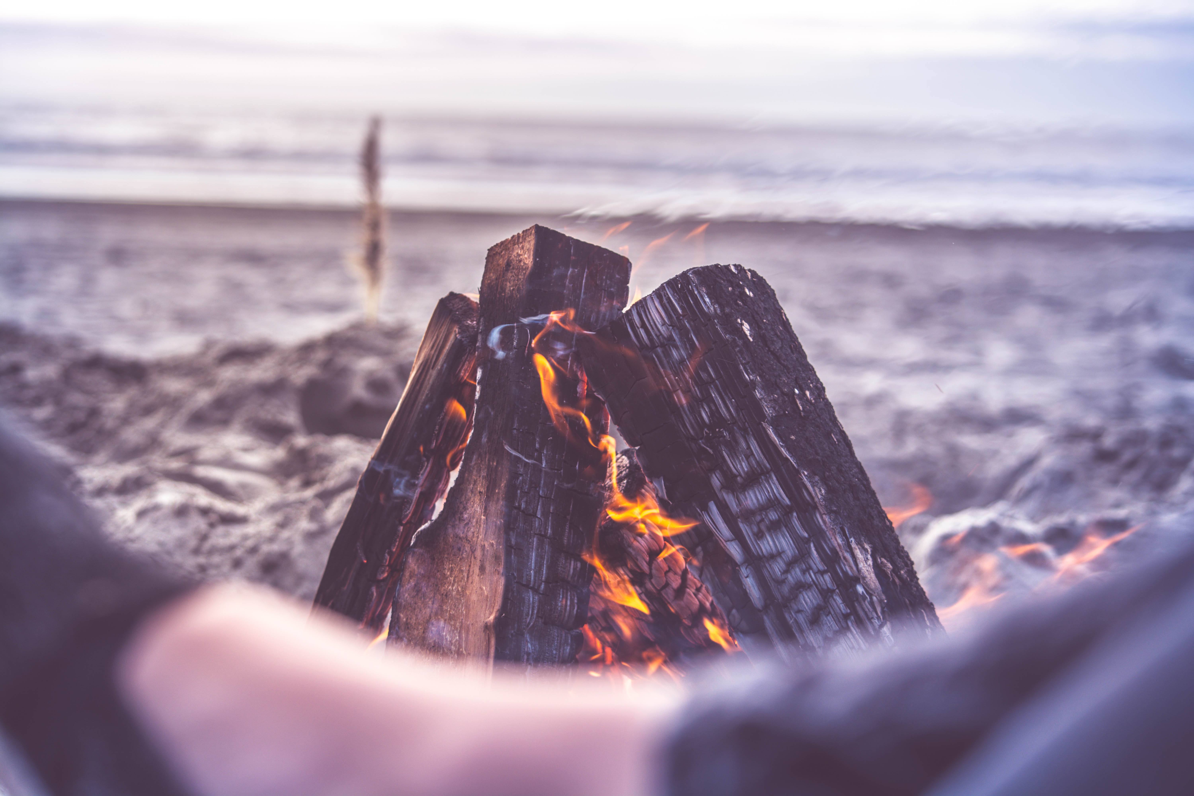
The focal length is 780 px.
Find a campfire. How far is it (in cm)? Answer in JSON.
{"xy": [602, 513], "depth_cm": 64.8}
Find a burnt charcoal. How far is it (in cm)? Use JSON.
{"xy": [756, 465], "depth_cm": 57.2}
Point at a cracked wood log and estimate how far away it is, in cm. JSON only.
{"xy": [516, 476], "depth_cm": 60.3}
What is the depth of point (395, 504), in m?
0.68
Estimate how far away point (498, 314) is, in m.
0.64
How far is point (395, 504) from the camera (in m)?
0.68
